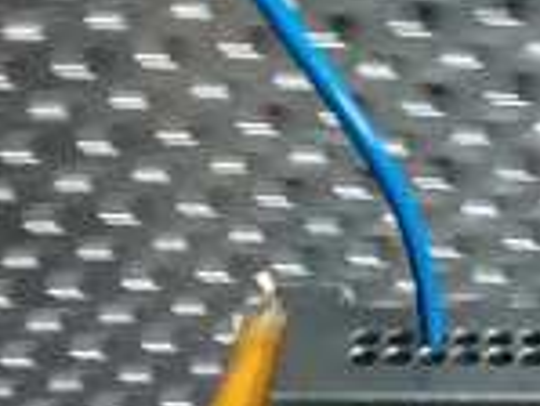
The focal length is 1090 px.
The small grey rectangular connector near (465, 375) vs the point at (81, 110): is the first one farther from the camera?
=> no
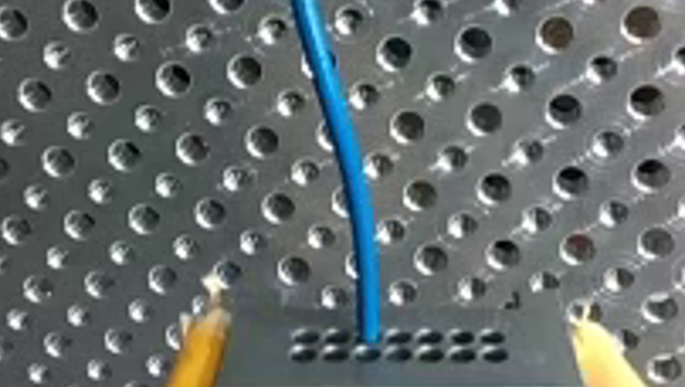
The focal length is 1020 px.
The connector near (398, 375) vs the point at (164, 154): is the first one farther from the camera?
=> no
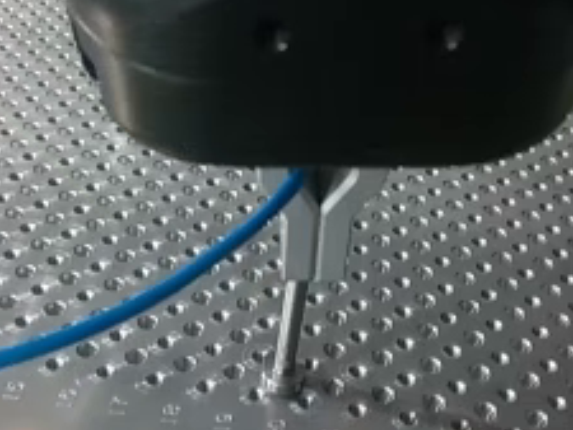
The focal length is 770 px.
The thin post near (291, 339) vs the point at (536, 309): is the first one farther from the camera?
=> no
